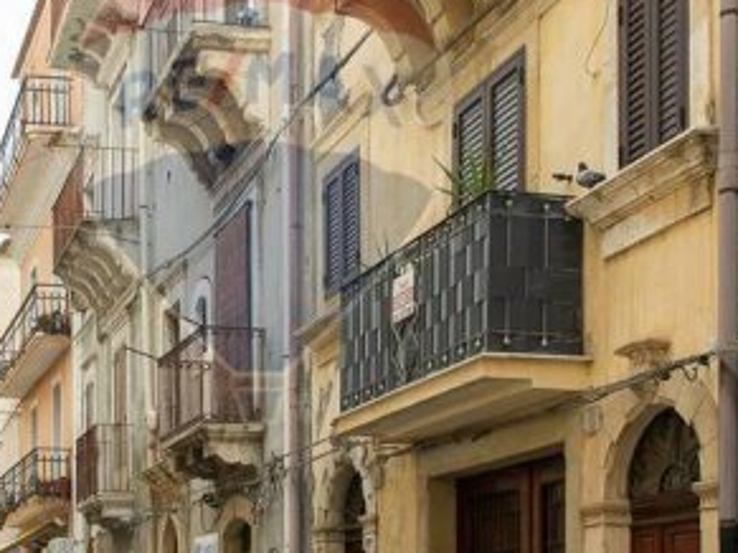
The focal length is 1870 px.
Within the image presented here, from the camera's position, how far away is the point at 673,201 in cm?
1174

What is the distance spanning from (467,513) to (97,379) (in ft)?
61.0

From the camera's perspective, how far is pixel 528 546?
47.6 feet

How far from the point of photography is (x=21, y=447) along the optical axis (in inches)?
1807

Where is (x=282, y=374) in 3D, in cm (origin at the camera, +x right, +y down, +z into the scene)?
(-95, 107, 2051)

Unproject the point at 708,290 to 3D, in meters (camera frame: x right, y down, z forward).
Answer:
(2.02, 0.08, 11.30)

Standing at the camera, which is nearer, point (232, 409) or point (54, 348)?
point (232, 409)

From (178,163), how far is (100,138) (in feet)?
20.6

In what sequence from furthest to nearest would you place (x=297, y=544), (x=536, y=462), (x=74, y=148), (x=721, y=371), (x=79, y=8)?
(x=74, y=148), (x=79, y=8), (x=297, y=544), (x=536, y=462), (x=721, y=371)

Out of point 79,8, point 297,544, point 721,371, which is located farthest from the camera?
point 79,8

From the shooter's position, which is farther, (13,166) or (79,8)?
(13,166)

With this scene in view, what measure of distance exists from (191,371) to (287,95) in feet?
13.1

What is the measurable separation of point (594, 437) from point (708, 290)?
1.90m

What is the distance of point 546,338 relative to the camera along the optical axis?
12.9 metres

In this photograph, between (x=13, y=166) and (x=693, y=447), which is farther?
(x=13, y=166)

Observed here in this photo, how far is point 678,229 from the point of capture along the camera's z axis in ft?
38.4

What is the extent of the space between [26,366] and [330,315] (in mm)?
24456

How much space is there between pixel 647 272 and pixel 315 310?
792 cm

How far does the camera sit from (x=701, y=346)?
11408 mm

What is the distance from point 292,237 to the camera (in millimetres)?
20063

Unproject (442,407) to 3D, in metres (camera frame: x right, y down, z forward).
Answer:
(0.54, 0.96, 13.88)

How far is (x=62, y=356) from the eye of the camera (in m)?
38.9

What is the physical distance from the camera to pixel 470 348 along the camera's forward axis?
42.4 ft
